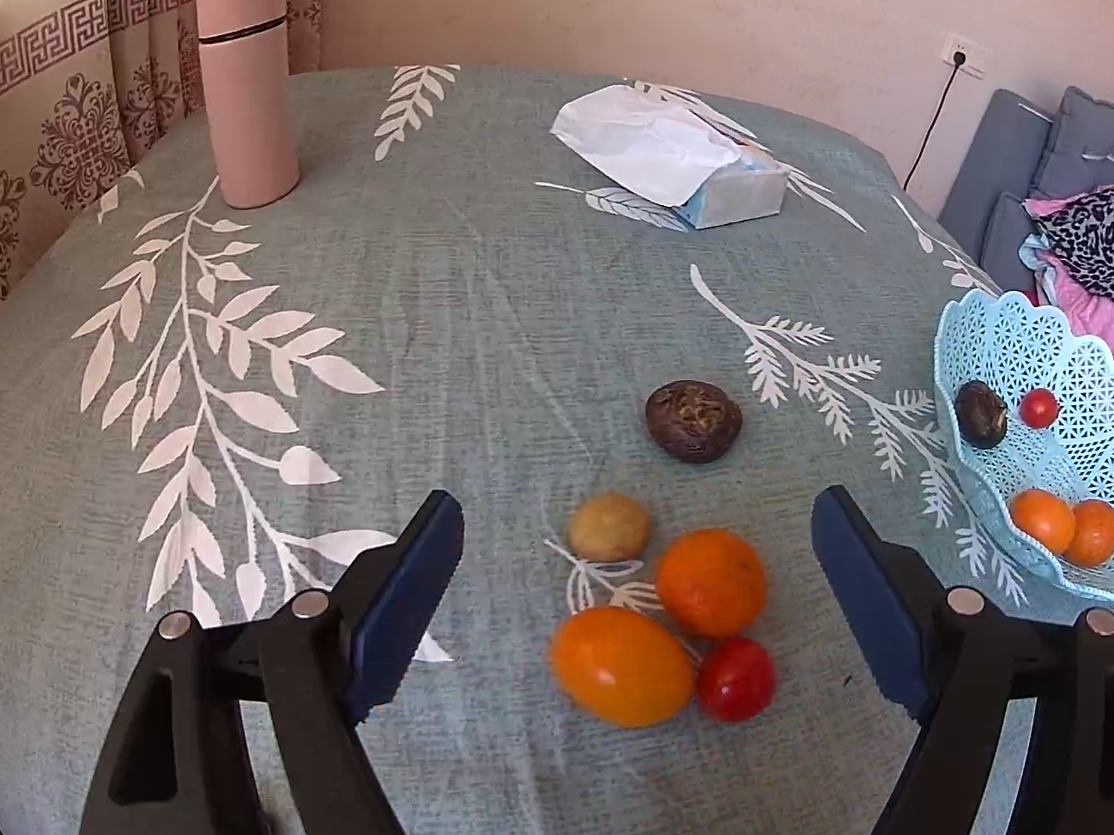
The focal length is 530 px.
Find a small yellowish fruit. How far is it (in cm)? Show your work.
Position in the image: (609, 525)
Edge pixels: (566, 527), (652, 527)
Apparent size = 652 - 566 = 86 px
True size ≈ 3.1 cm
Depth = focal length * true size / apparent size = 530 * 3.1 / 86 = 19.1 cm
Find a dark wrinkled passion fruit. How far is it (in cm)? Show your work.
Position in the image: (693, 420)
Edge pixels: (660, 388), (725, 453)
Apparent size = sqrt((725 - 660)^2 + (453 - 388)^2) = 92 px
True size ≈ 3.9 cm
Depth = focal length * true size / apparent size = 530 * 3.9 / 92 = 22.5 cm
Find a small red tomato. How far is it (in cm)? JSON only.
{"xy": [735, 680], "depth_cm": 13.9}
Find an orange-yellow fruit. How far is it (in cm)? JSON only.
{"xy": [622, 664], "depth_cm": 13.3}
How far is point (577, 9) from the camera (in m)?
0.885
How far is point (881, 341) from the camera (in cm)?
31.7
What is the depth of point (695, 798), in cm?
12.4
